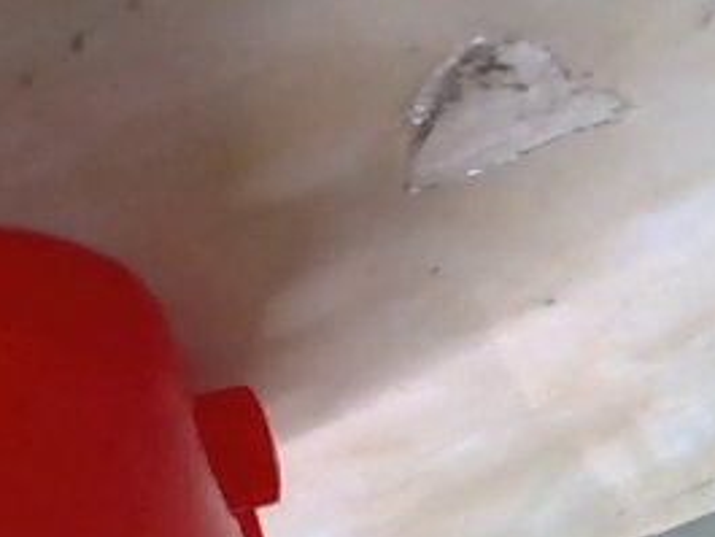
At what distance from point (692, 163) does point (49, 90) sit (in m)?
0.053

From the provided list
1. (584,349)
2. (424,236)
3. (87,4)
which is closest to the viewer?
(87,4)

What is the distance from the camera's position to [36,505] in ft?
0.198

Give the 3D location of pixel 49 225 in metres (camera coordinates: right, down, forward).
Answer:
(-0.020, -0.003, 0.067)

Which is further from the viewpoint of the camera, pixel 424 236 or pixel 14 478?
pixel 424 236

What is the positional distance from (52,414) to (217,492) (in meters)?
0.015

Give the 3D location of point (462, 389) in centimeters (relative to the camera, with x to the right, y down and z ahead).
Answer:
(1.0, 1.2, 10.6)

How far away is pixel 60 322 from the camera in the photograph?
65mm

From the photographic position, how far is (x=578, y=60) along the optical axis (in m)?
0.074

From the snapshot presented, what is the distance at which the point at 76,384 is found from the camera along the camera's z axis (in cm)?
6.4

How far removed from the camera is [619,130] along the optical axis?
83mm

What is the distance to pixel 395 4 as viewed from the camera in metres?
0.064

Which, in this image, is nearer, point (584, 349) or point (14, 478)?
point (14, 478)

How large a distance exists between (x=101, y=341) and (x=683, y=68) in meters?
0.045

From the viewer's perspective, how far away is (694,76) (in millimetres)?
81

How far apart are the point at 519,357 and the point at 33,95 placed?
0.060m

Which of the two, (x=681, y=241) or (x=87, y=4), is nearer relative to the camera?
(x=87, y=4)

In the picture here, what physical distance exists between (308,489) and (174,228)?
48mm

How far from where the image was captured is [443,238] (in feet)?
0.279

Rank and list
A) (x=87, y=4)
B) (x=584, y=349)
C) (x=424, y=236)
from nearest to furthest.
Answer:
1. (x=87, y=4)
2. (x=424, y=236)
3. (x=584, y=349)

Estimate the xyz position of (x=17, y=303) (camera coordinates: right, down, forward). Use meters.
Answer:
(-0.021, 0.002, 0.064)

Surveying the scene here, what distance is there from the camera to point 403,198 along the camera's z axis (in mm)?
79
